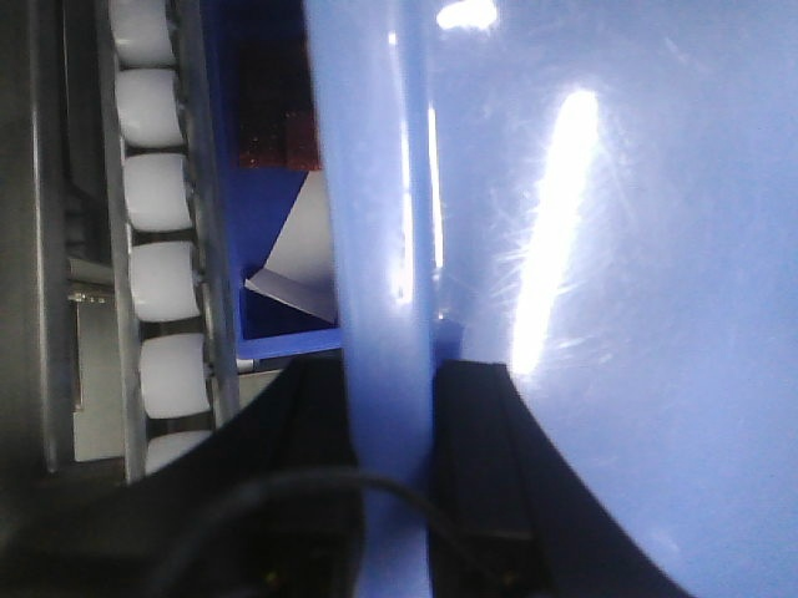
What's the range from the camera to the white rollers?
24.4 centimetres

Does the white rollers have a width larger than 5 centimetres?
No

